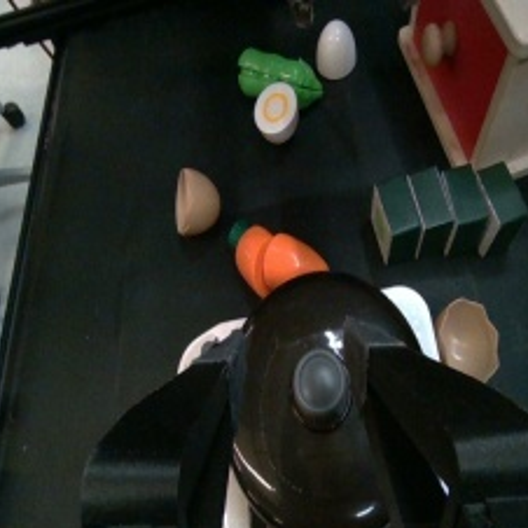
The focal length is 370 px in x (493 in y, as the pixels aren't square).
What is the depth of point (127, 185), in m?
0.363
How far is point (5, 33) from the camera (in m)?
0.452
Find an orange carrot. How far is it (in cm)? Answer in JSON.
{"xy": [276, 253], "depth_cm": 27.4}
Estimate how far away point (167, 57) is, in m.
0.418
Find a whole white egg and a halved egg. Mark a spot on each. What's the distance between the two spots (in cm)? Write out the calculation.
Whole white egg: pixel (337, 47), depth ≈ 34.4 cm
Halved egg: pixel (279, 113), depth ≈ 32.6 cm
Difference across the image ≈ 7.7 cm
Depth difference = 34.4 - 32.6 = 1.8 cm
Total distance = √(difference across the image² + depth difference²) = √(7.7² + 1.8²) = 7.9 cm
